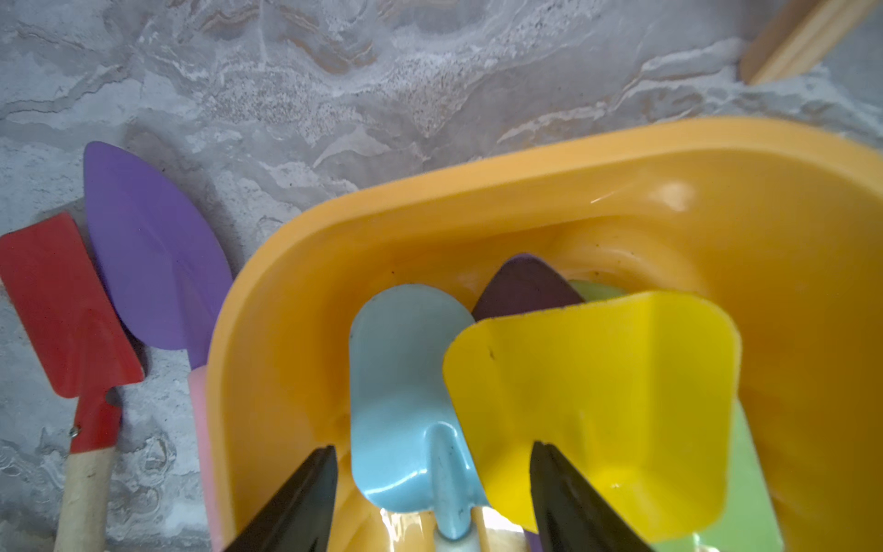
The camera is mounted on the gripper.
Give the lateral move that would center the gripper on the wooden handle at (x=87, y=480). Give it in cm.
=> Left 17.6 centimetres.
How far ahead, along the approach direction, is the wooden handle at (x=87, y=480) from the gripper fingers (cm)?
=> 3.5 centimetres.
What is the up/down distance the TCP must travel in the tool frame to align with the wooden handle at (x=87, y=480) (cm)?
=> Down 6.6 centimetres.
